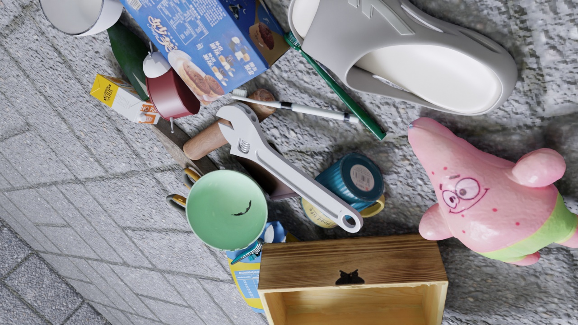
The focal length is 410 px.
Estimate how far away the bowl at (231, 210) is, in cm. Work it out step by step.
Opposite edges: (185, 210), (268, 210)
Real size across the view: about 15.4 cm
Size in pixels = 268 - 185 = 83 px
Depth = focal length * real size / size in pixels = 410 * 15.4 / 83 = 76.1 cm
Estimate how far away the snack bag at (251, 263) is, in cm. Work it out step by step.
Opposite edges: (279, 221), (243, 298)
Real size across the view: about 17.3 cm
Size in pixels = sqrt((279 - 243)^2 + (298 - 221)^2) = 85 px
Depth = focal length * real size / size in pixels = 410 * 17.3 / 85 = 83.4 cm
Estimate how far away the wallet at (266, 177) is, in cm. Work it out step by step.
Opposite edges: (236, 157), (289, 197)
Real size across the view: about 11.9 cm
Size in pixels = sqrt((289 - 236)^2 + (197 - 157)^2) = 66 px
Depth = focal length * real size / size in pixels = 410 * 11.9 / 66 = 73.9 cm
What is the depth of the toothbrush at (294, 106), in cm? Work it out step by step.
Opposite edges: (232, 92), (359, 121)
Real size across the view: about 18.2 cm
Size in pixels = sqrt((359 - 232)^2 + (121 - 92)^2) = 130 px
Depth = focal length * real size / size in pixels = 410 * 18.2 / 130 = 57.4 cm
